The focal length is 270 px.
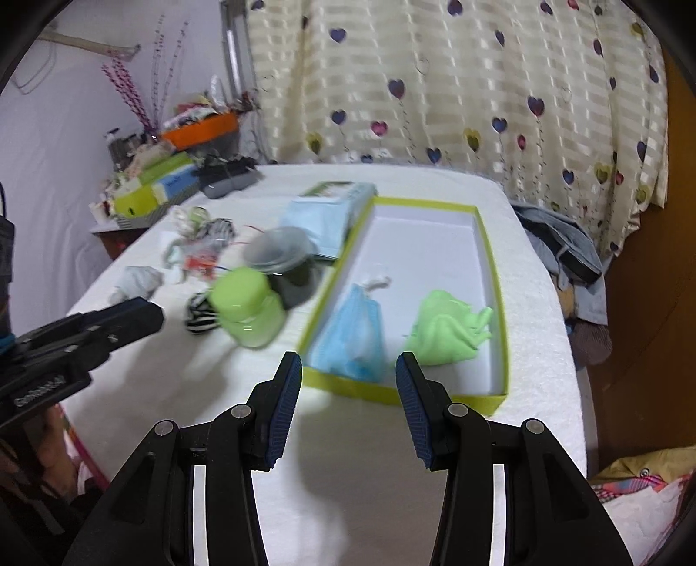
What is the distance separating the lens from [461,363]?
19.8cm

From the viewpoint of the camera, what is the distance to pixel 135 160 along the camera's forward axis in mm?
783

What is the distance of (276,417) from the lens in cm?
7.8

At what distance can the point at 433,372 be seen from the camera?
0.196 m

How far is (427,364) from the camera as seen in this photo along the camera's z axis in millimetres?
193

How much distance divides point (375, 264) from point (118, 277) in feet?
1.529

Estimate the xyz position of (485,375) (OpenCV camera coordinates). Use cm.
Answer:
(11.1, 6.7, 18.6)

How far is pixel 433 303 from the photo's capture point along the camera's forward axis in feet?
0.721

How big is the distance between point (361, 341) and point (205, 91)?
111.0cm

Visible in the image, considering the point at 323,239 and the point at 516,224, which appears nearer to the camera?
the point at 323,239

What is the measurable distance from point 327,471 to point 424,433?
0.114 meters

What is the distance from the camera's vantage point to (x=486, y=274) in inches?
9.97

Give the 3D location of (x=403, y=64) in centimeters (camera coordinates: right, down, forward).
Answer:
(15.4, -61.3, 51.6)

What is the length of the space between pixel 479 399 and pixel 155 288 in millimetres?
406

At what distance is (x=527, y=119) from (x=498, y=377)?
798mm

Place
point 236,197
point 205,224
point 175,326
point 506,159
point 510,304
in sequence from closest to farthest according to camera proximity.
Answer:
point 510,304 < point 175,326 < point 205,224 < point 236,197 < point 506,159

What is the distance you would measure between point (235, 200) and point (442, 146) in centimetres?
56.7

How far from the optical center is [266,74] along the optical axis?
544 mm

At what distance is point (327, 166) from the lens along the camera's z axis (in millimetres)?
611

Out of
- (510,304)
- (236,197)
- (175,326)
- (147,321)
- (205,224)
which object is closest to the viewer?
(147,321)

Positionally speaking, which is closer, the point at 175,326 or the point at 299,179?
the point at 175,326

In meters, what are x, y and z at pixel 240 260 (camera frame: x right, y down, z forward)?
(-0.116, -0.034, 0.275)

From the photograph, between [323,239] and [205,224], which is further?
[205,224]
